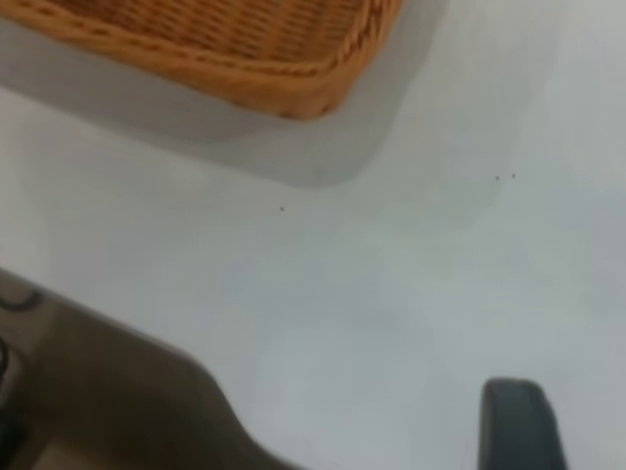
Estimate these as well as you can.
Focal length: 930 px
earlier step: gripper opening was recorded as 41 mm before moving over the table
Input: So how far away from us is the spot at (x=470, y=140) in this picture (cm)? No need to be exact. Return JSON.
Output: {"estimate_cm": 47}
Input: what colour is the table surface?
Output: the table surface is white, with a slightly bluish-grey tint.
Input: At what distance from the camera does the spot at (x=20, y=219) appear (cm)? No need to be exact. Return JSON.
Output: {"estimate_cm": 46}
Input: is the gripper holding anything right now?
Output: no, nothing
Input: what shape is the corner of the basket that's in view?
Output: the basket's corner is rounded.
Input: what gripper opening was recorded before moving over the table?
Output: 41 mm
